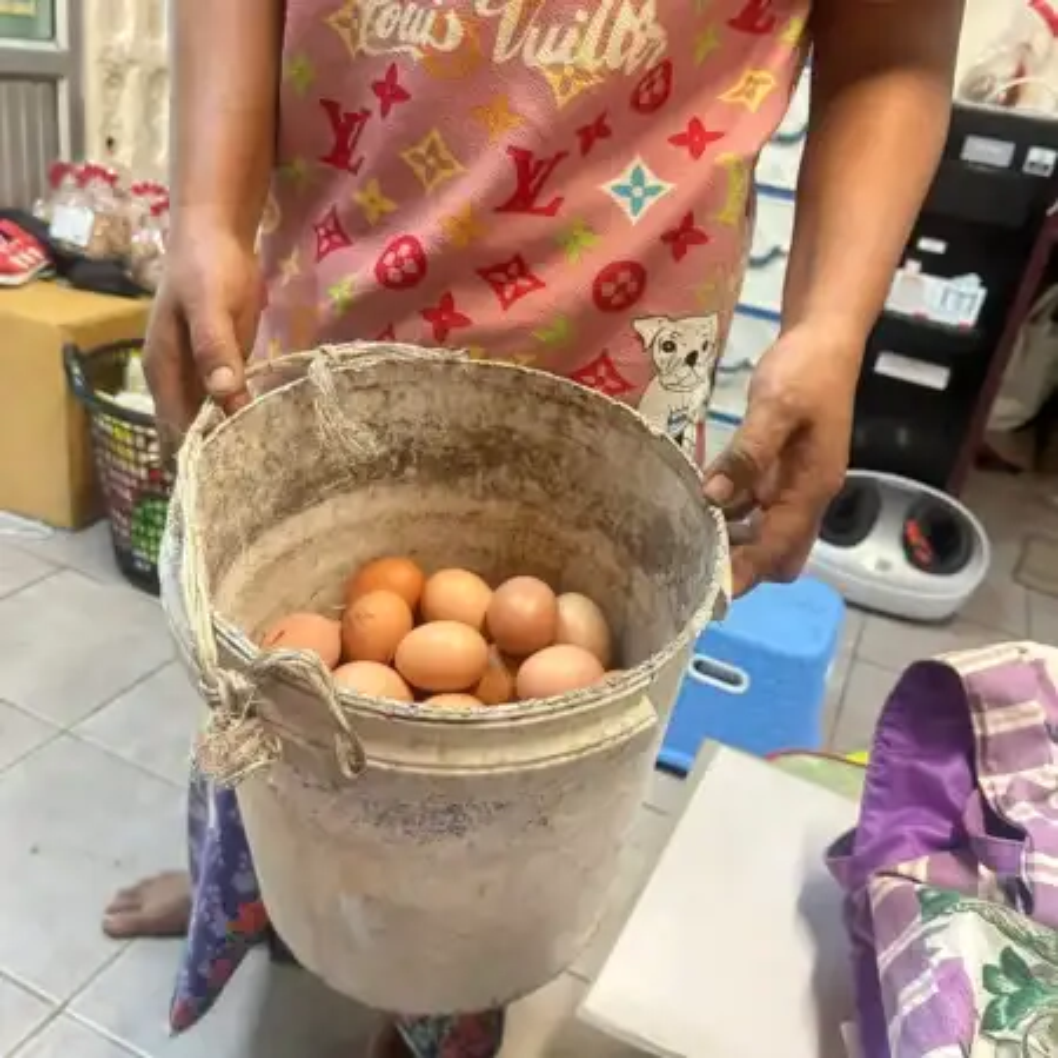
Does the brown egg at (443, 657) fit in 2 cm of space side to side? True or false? False
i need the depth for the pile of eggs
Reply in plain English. Maybe 106.9 cm.
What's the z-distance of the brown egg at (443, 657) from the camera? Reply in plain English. That's 106.7 cm.
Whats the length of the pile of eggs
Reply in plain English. Somewhere around 20.5 cm.
